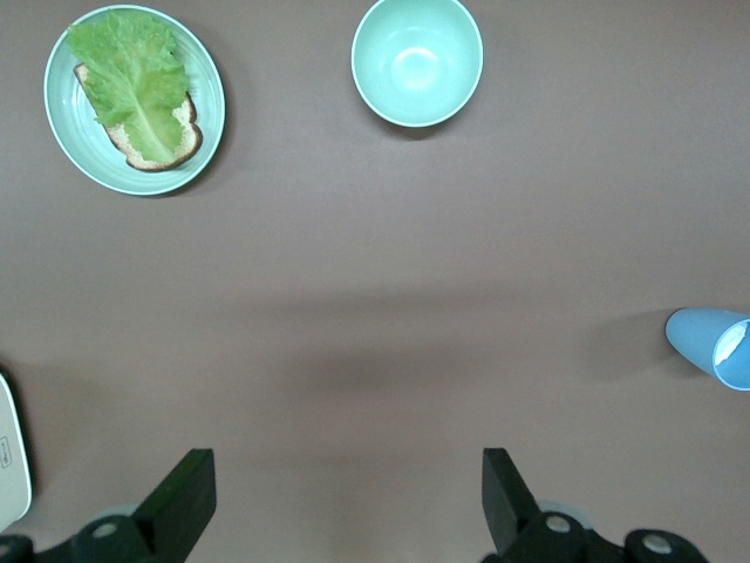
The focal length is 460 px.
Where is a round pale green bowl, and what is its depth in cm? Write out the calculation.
Location: (417, 55)
Edges: (352, 63), (482, 63)
Span in pixels = 482 - 352 = 130 px
Real span ≈ 13.4 cm
Distance from the camera = focal length · real span / span in pixels = 460 · 13.4 / 130 = 47.4 cm
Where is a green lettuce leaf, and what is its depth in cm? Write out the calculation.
Location: (136, 81)
Edges: (91, 103), (184, 69)
Span in pixels = √((184 - 91)² + (103 - 69)²) = 99 px
Real span ≈ 11.0 cm
Distance from the camera = focal length · real span / span in pixels = 460 · 11.0 / 99 = 51.1 cm
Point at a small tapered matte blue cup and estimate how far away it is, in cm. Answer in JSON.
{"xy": [711, 337], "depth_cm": 47.6}
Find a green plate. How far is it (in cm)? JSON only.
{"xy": [82, 137], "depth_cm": 51.6}
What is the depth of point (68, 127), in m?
0.511
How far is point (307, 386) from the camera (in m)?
0.583
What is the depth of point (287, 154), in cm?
52.9
